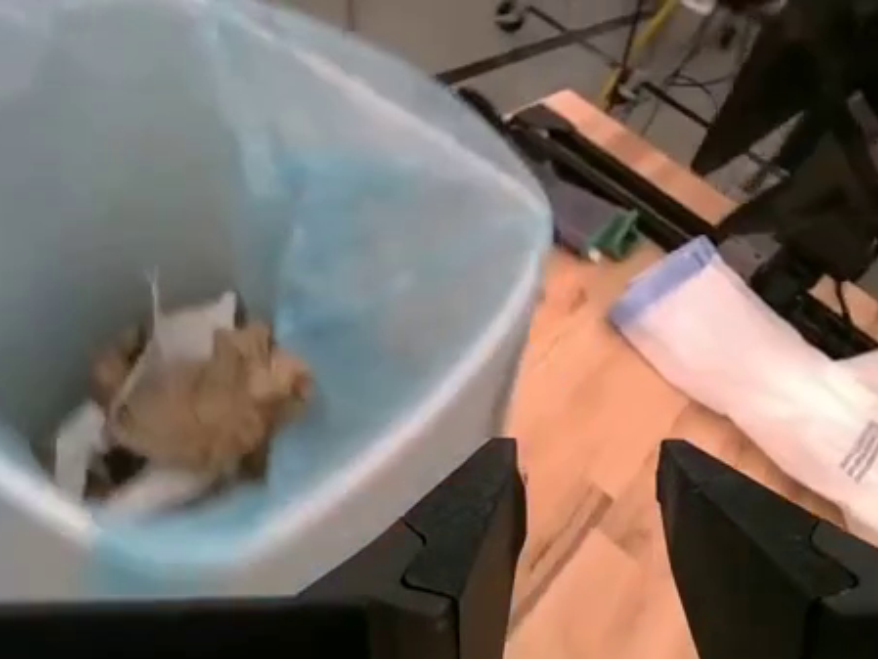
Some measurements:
Estimate the vertical offset, in the gripper frame, from the end-effector axis to the light-blue bag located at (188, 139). A rough figure will do. Tell me briefly.
=> Offset is 5 centimetres up.
How far away along the pointing direction is the light-blue bag from the gripper fingertips? A rough figure will do. Tell me briefly.
=> I'd say 21 centimetres.
What lateral correction lines the TCP up with the light-blue bag? A rough figure will do. Tell me briefly.
=> Estimate: 17 centimetres left.
